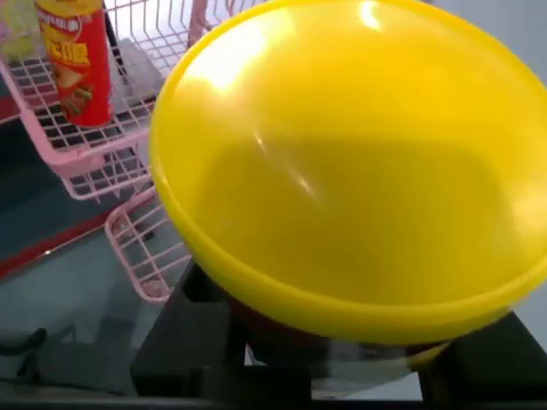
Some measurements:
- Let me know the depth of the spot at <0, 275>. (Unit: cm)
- 94.4 centimeters.
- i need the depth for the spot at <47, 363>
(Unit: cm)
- 94.5 centimeters.
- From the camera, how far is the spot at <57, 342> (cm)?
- 96.4 centimeters.
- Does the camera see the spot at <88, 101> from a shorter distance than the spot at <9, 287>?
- Yes.
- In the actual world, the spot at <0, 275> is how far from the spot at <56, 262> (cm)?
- 12.1 centimeters.
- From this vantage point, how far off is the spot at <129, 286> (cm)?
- 103.4 centimeters.
